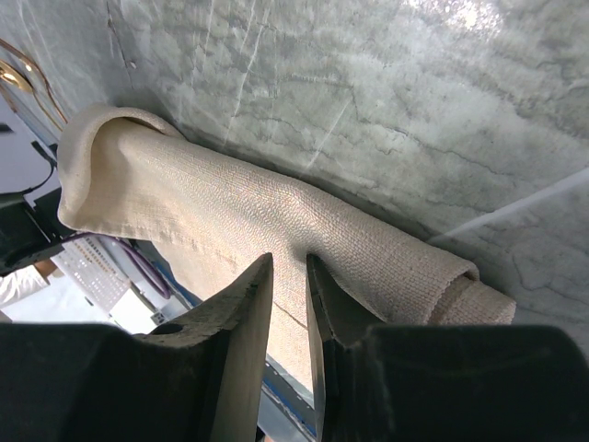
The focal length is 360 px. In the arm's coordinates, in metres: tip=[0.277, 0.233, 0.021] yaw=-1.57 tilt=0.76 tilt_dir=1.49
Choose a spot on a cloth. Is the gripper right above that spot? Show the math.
Cloth: pixel (213, 211)
Where the gripper would land: (288, 263)
Gap right in the picture ≈ -0.044 m
Gap up in the picture ≈ 0.003 m
Picture right, in the arm's axes = (cos(yaw), sin(yaw)) = (cos(-1.57), sin(-1.57)) = (0.001, -1.000)
Picture up, in the arm's axes = (-sin(yaw), cos(yaw)) = (1.000, 0.001)
Move = gap right × picture right + gap up × picture up = -0.044 × (0.001, -1.000) + 0.003 × (1.000, 0.001) = (0.003, 0.044) m
Target = tip + move = (0.277, 0.233) + (0.003, 0.044) = (0.280, 0.277) m
Distance to move = √(0.003² + 0.044²) = 0.044 m
Lined up (within 0.02 m)? 0.044 ≥ 0.02, so no
